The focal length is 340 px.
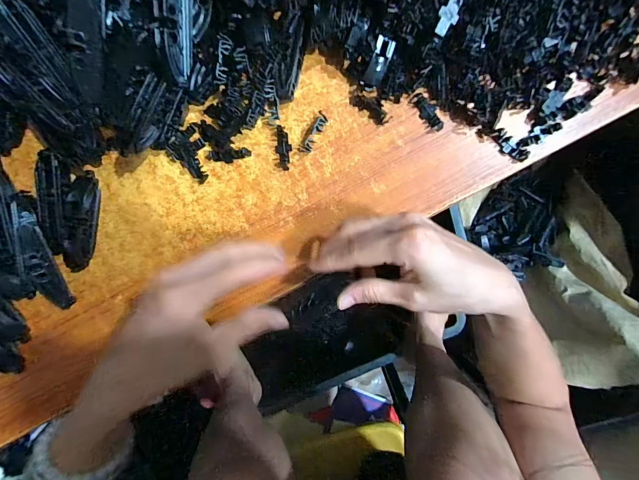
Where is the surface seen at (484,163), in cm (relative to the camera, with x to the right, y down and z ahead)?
(13.9, -6.4, 28.8)

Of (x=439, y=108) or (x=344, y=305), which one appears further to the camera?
(x=439, y=108)

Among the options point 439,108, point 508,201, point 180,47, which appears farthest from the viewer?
point 508,201

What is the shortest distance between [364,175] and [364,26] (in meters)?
0.11

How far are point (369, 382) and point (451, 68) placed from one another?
812mm

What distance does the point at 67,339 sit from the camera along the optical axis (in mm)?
305

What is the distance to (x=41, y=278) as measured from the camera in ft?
0.91

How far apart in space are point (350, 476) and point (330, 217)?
41.4 cm

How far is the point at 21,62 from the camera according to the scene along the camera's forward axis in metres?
0.24

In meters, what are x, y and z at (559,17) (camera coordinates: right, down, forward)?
(0.183, -0.169, 0.260)

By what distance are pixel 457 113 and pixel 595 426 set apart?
27.93 inches

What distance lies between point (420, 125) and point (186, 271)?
0.22 meters

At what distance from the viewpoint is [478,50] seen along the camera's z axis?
25.8 centimetres

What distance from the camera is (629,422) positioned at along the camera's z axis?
0.59 meters

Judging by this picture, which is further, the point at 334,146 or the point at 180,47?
the point at 334,146

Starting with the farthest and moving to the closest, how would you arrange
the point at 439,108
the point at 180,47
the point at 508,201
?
the point at 508,201
the point at 439,108
the point at 180,47

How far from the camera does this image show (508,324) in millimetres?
257

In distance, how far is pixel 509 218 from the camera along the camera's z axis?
2.638 feet

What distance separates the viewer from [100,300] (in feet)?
0.98

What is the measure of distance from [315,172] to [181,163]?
116 mm

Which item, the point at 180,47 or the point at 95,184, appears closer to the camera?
the point at 180,47

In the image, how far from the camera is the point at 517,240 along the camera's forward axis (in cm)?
80.3

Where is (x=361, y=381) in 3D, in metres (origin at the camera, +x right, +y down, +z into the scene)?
(0.113, 0.383, 0.923)
